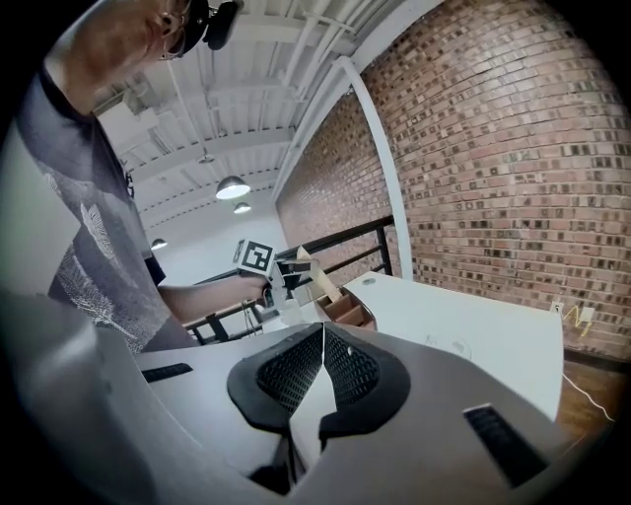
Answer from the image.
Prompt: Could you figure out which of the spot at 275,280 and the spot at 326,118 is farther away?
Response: spot at 326,118

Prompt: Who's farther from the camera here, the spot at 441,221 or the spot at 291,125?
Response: spot at 291,125

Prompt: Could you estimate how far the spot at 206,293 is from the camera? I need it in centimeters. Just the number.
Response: 22.7

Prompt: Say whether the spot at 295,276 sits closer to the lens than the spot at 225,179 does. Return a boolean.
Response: True

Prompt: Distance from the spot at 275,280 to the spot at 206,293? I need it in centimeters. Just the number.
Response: 13.0

